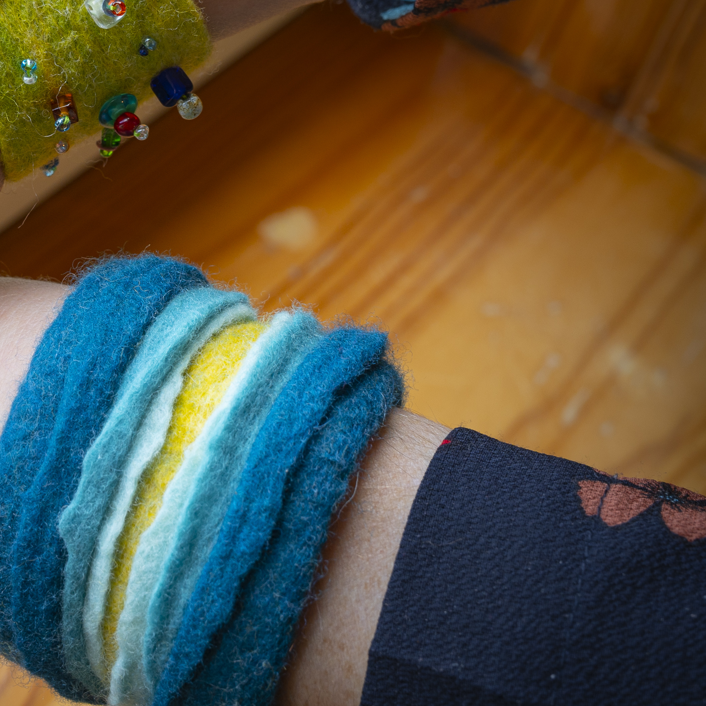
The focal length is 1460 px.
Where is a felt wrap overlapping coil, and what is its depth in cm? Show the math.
Position in the image: (173, 499)
Endpoints: (115, 703), (226, 291)
Size in the image = √((226 - 115)² + (703 - 291)²) = 427 px
True size ≈ 7.0 cm
Distance from the camera = focal length · true size / size in the image = 1460 · 7.0 / 427 = 23.9 cm
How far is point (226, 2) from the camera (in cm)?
27.4
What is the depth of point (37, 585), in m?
0.240
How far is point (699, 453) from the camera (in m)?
0.322
